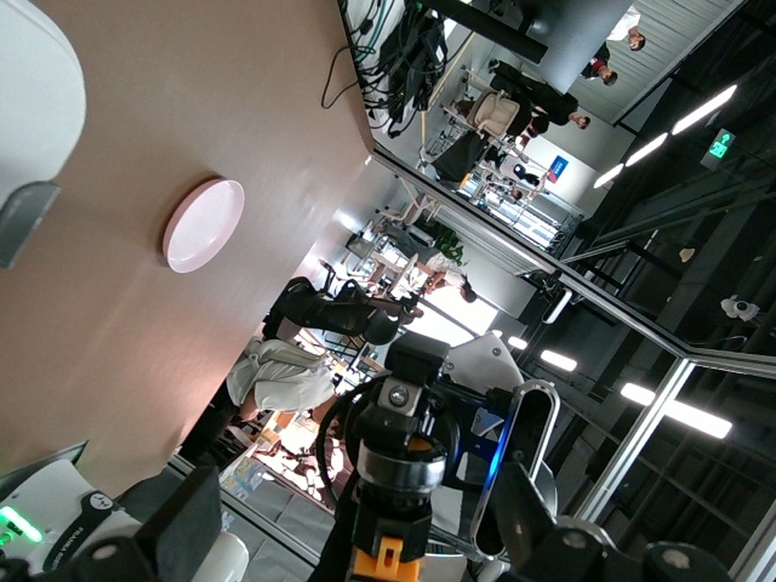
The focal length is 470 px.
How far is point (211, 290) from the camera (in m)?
1.01
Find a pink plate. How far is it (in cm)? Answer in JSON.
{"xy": [203, 223], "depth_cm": 79.7}
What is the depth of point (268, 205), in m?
1.02
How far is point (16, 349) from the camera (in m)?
0.59
